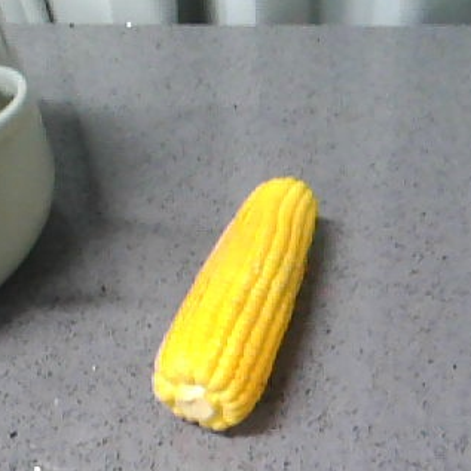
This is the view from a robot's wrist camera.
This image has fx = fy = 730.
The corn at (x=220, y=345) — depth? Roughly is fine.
12 inches.

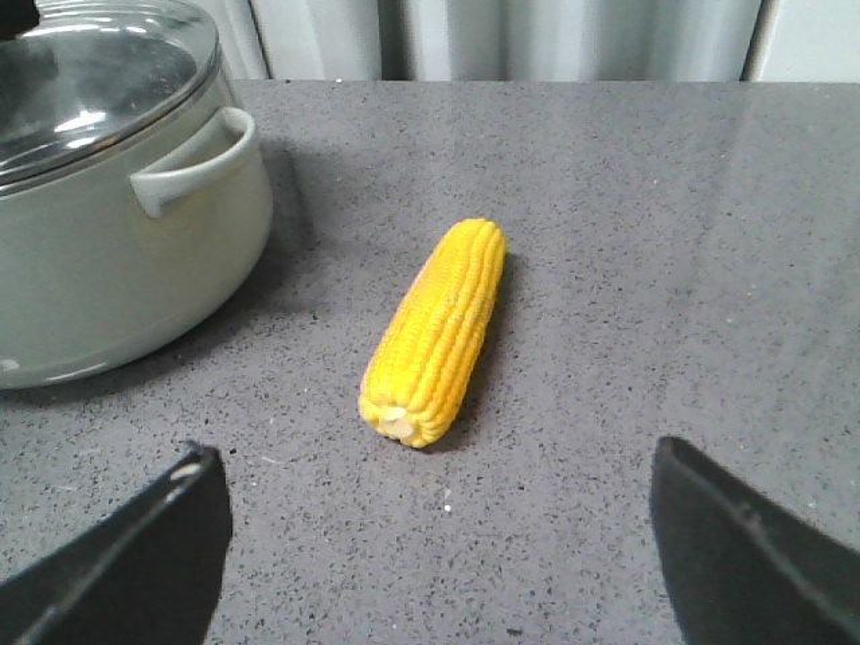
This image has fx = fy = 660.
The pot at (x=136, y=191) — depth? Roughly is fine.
12 inches.

